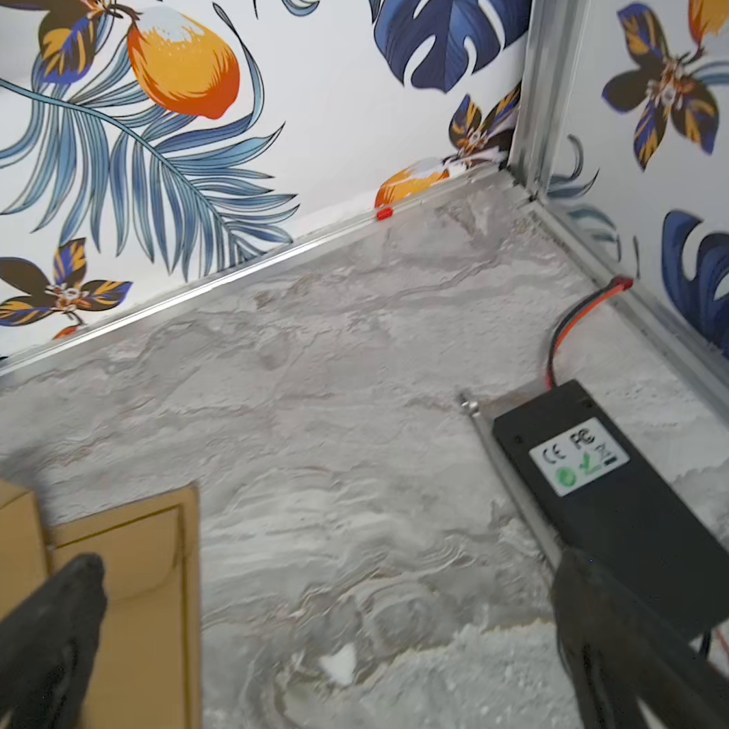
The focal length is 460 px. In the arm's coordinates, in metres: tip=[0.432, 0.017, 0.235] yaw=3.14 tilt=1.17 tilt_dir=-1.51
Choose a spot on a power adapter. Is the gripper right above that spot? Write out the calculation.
Power adapter: pixel (621, 506)
Going straight down, the gripper lands at: (399, 682)
Offset right in the picture ~ 0.140 m
Offset up in the picture ~ 0.075 m
Picture right, in the arm's axes = (cos(yaw), sin(yaw)) = (cos(3.14), sin(3.14)) = (-1.000, 0.002)
Picture up, in the arm's axes = (-sin(yaw), cos(yaw)) = (-0.002, -1.000)
Move = offset right * picture right + offset up * picture up = 0.140 * (-1.000, 0.002) + 0.075 * (-0.002, -1.000) = (-0.140, -0.075) m
New position = tip + move = (0.432, 0.017) + (-0.140, -0.075) = (0.292, -0.058) m
Distance to move = sqrt((-0.140)**2 + (-0.075)**2) = 0.159 m
Lined up (within 0.02 m)? 0.159 >= 0.02, so no
